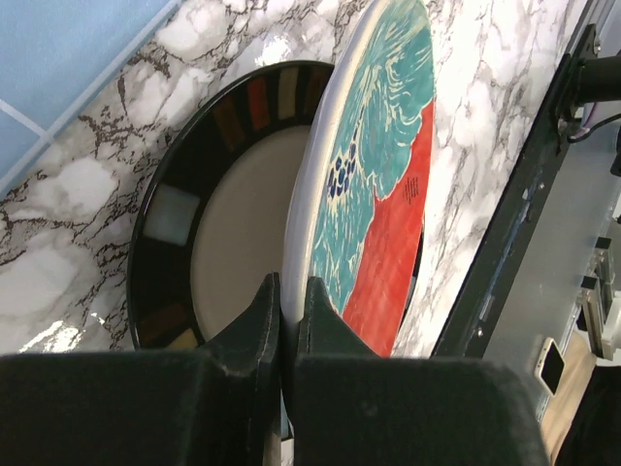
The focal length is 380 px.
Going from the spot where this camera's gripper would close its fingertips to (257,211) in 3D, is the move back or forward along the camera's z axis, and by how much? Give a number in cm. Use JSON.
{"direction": "forward", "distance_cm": 5.5}

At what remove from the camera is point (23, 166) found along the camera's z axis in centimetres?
14.1

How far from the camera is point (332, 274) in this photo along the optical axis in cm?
17.2

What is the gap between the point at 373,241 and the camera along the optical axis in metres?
0.23

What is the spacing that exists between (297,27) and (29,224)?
6.78 inches

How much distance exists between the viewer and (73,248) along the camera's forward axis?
0.16 m

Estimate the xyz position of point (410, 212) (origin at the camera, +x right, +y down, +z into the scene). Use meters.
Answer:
(0.070, -0.018, 0.273)

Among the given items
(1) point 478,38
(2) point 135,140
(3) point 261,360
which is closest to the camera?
(3) point 261,360

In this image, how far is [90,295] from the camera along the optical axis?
0.554 feet

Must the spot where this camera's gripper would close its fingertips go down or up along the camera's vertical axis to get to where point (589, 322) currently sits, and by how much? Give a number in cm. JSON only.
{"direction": "down", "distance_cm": 19.9}

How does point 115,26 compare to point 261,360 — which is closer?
point 261,360

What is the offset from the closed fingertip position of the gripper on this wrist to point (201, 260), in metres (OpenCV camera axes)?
(-0.047, -0.008, 0.034)

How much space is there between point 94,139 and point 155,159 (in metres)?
0.03

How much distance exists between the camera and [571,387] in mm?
959

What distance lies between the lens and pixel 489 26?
0.38 meters

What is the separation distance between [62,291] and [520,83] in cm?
50.5

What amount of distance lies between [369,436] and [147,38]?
185mm

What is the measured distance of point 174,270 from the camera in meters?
0.17

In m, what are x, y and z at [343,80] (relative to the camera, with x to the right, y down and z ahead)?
(0.008, -0.041, 0.099)

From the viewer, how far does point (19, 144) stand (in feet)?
0.46

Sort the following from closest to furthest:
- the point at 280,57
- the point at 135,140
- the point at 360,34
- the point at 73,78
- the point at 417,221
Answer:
the point at 360,34, the point at 73,78, the point at 135,140, the point at 280,57, the point at 417,221

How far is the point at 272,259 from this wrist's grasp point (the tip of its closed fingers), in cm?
6.9

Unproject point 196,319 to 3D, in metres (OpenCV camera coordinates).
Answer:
(-0.057, 0.040, 0.185)

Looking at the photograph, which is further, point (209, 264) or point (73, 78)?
point (209, 264)

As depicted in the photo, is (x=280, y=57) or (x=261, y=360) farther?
(x=280, y=57)

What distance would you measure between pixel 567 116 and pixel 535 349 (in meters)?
0.40

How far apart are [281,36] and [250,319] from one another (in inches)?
7.04
